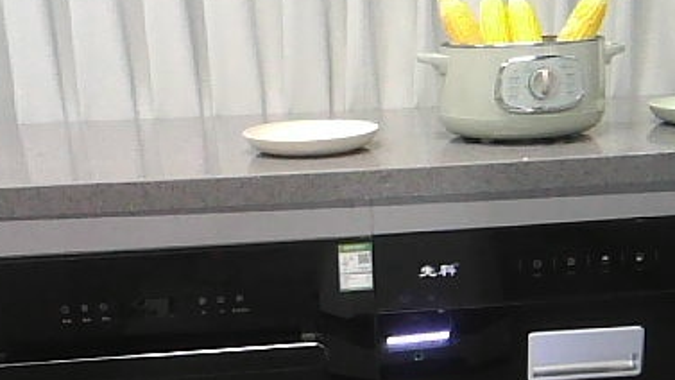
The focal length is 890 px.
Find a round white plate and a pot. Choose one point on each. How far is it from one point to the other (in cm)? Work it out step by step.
Round white plate: pixel (269, 140), depth: about 120.5 cm
Pot: pixel (536, 90), depth: about 119.1 cm
Gap across the image: about 36.4 cm
Depth gap = 120.5 - 119.1 = 1.4 cm
Straight-line distance = sqrt(gap across the image^2 + depth gap^2) = sqrt(36.4^2 + 1.4^2) = 36.4 cm
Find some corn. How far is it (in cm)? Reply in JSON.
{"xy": [588, 15], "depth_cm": 126.4}
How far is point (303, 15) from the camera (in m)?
1.660
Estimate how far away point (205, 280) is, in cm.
116.2
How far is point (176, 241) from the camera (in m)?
1.141
